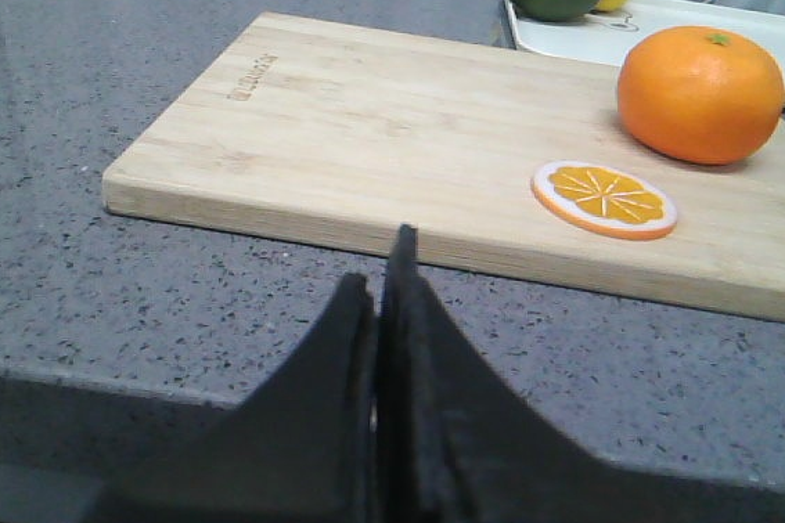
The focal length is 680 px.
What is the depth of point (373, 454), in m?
0.10
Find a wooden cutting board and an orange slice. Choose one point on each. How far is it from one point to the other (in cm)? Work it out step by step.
Wooden cutting board: at (326, 134), depth ≈ 30.7 cm
Orange slice: at (602, 199), depth ≈ 27.7 cm
Gap in the image plane ≈ 11.9 cm
Depth gap = 30.7 − 27.7 = 3.0 cm
Distance = √(gap in the image plane² + depth gap²) = √(11.9² + 3.0²) = 12.3 cm
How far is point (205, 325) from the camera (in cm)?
21.2
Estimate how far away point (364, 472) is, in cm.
8.4
